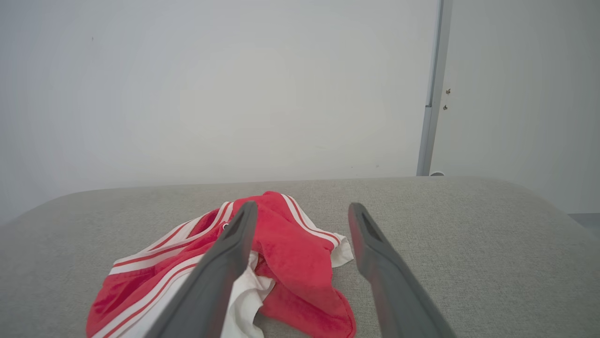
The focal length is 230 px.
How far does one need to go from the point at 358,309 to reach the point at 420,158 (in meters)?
0.49

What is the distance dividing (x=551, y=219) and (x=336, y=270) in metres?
0.31

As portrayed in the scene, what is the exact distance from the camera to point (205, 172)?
66.4 cm

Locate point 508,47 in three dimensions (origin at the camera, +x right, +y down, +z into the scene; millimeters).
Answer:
(489, -285, 517)

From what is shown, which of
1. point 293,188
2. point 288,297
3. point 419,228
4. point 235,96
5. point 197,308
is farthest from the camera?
point 235,96

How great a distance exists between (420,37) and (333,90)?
21.1 centimetres

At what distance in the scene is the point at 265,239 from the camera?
0.22m

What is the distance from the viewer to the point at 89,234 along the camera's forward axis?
0.38m

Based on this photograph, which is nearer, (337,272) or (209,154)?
(337,272)

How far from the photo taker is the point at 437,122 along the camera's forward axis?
60.0 cm

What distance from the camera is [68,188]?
2.469 ft

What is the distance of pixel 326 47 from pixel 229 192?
37.5cm

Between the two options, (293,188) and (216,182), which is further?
(216,182)

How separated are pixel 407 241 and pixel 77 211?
0.63m

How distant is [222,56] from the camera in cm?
53.8

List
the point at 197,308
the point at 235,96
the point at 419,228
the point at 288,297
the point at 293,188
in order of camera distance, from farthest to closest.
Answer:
the point at 235,96
the point at 293,188
the point at 419,228
the point at 288,297
the point at 197,308

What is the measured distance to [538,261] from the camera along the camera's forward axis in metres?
0.24

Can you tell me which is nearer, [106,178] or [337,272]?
[337,272]

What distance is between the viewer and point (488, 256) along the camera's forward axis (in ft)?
0.82

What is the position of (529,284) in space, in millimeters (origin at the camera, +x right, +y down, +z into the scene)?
(227, 112, 217)

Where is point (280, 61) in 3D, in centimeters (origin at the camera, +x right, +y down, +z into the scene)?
(-4.2, -24.8, 53.0)

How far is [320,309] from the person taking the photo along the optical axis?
195mm

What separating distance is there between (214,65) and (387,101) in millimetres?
418
